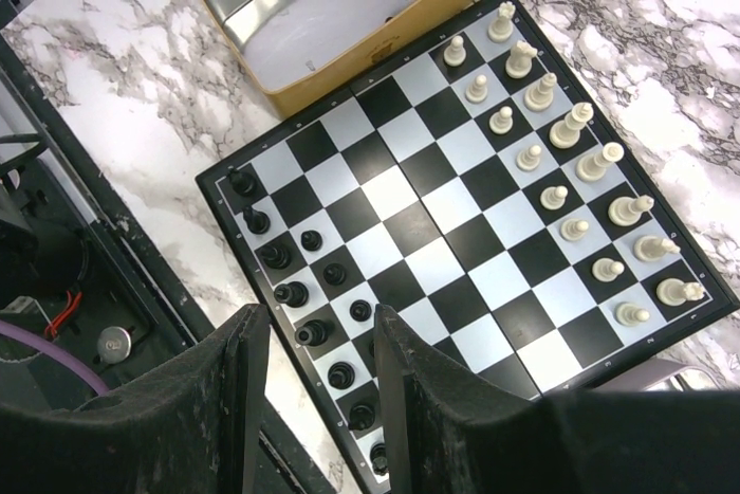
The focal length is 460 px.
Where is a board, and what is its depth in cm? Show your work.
Location: (477, 238)
Endpoints: (281, 339), (575, 173)
Size in pixels = √((575 − 281)² + (339 − 173)²) = 338 px
Actual size ≈ 24.1 cm
Distance = focal length × actual size / size in pixels = 460 × 24.1 / 338 = 32.8 cm
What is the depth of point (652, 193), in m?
0.312
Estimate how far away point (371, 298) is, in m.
0.333
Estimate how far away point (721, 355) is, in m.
0.310
